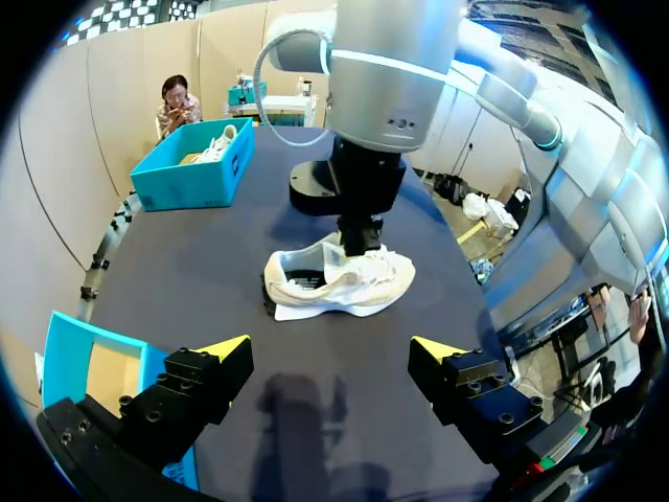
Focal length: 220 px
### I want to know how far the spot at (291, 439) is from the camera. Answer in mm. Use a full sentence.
The estimated depth of the spot at (291, 439) from the camera is 246 mm.

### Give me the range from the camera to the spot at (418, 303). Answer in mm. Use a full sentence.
Along the camera's viewing axis, the spot at (418, 303) is 433 mm out.

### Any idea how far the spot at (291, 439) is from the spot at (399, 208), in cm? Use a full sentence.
The 3D distance between the spot at (291, 439) and the spot at (399, 208) comes to 63.0 cm.

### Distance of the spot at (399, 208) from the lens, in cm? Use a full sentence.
In camera coordinates, the spot at (399, 208) has a depth of 63.2 cm.

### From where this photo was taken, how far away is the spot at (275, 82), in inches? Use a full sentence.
Looking through the camera, the spot at (275, 82) is about 67.8 in away.

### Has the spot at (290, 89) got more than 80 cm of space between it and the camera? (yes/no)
yes

